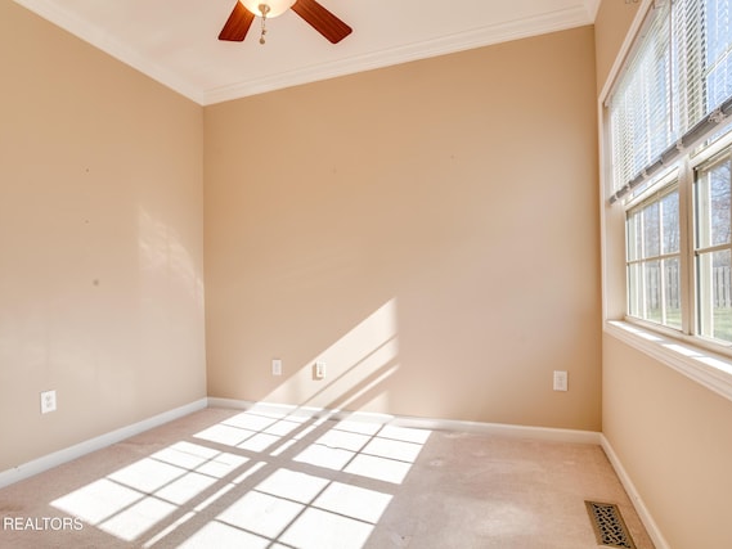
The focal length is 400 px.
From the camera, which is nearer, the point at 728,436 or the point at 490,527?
the point at 728,436

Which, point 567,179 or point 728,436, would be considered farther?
point 567,179

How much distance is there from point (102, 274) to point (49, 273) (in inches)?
11.8

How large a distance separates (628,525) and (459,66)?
2648 millimetres

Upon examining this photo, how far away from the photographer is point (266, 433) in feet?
8.82

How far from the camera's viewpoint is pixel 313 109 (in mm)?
3010

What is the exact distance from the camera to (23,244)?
85.9 inches

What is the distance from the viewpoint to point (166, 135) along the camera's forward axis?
304 centimetres

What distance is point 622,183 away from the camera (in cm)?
200

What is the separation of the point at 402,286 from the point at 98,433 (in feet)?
6.94

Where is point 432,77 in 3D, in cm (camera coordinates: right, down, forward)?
(45, -132, 268)

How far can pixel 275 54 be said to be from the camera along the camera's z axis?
2.79m

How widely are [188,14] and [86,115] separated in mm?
870

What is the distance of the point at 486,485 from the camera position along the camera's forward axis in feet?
6.42

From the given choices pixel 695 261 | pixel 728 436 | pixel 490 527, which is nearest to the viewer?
pixel 728 436

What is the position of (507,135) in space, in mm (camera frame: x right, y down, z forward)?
(901, -882, 2512)

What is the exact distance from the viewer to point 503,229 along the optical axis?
2.52 meters

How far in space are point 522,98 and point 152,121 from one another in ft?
8.40

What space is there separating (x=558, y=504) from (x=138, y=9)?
342cm

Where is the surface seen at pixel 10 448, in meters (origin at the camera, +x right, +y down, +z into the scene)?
(-1.82, 0.89, 2.12)

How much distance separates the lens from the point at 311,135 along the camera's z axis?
301 cm

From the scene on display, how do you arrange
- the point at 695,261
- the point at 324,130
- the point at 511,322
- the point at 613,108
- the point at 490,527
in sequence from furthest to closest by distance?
the point at 324,130
the point at 511,322
the point at 613,108
the point at 490,527
the point at 695,261

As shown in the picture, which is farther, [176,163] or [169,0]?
[176,163]
